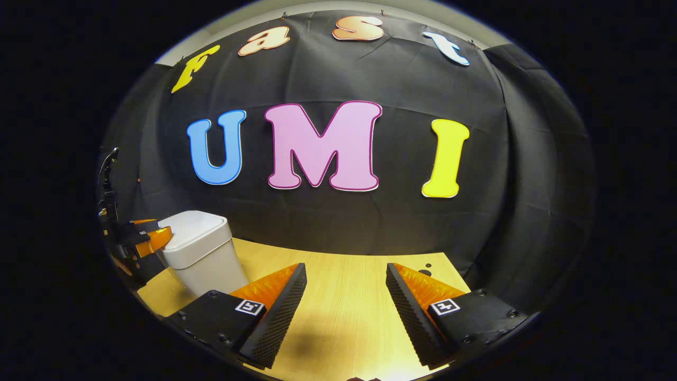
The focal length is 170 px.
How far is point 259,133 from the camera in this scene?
1.816 ft

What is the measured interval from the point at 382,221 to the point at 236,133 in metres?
0.714

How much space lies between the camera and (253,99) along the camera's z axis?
497 mm

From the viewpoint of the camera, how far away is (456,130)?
1.611ft

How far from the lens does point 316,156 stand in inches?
22.61

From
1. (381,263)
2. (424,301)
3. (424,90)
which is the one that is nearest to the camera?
(424,301)

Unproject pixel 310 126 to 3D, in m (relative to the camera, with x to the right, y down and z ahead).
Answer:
(-0.105, -0.270, 0.537)

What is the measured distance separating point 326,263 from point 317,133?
22.98 inches

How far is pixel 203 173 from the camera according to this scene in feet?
1.954

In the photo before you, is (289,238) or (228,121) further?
(289,238)

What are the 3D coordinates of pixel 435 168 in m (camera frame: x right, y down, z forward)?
(0.359, -0.113, 0.555)

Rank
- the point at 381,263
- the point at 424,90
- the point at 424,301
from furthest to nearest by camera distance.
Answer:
1. the point at 381,263
2. the point at 424,90
3. the point at 424,301

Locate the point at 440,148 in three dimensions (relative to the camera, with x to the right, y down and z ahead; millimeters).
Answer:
(376, -195, 526)

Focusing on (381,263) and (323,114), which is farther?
(381,263)

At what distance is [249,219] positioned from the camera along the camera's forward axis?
0.699 meters

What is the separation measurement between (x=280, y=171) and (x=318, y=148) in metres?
0.175

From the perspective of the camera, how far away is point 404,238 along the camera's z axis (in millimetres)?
673

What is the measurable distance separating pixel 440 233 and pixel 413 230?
5.71 inches

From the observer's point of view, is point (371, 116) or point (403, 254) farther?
point (403, 254)

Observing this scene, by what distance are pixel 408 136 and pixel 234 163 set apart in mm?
681

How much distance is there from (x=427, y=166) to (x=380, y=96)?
1.103 ft

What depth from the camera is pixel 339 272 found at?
610mm

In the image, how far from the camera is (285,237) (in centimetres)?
71.9
